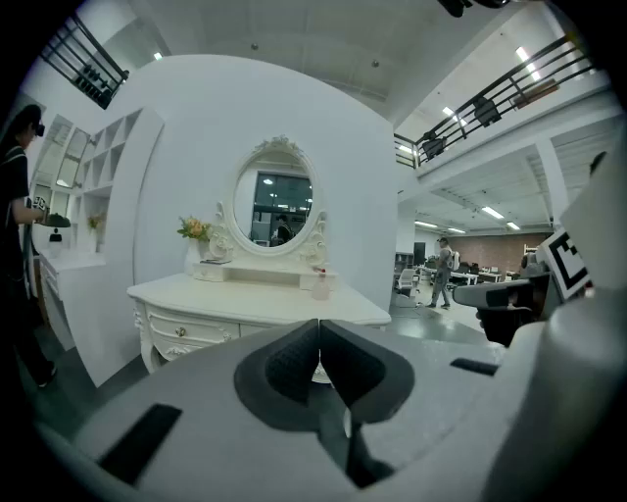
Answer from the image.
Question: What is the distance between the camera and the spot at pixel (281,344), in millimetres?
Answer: Close to 69 mm.

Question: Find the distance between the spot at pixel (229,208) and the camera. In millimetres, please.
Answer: It's 729 mm away.

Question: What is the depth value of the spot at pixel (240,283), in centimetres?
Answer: 66 cm.

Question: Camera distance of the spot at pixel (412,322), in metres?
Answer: Around 1.81 m.

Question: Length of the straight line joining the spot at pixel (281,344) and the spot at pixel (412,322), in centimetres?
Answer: ~249 cm

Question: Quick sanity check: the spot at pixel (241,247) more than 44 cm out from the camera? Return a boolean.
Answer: true

